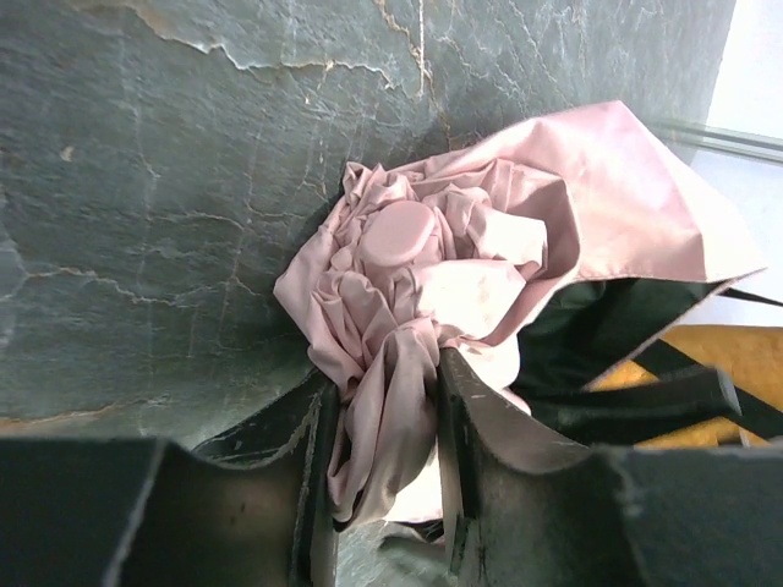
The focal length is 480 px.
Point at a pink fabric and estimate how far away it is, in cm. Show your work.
Location: (569, 196)
Endpoints: (321, 369), (663, 145)
Apparent size = sqrt((663 - 321)^2 + (369 - 145)^2) = 409 px
True size ≈ 11.2 cm
Distance = focal length * true size / apparent size = 480 * 11.2 / 409 = 13.1 cm
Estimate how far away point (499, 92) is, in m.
0.179
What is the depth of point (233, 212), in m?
0.105
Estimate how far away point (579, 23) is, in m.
0.212
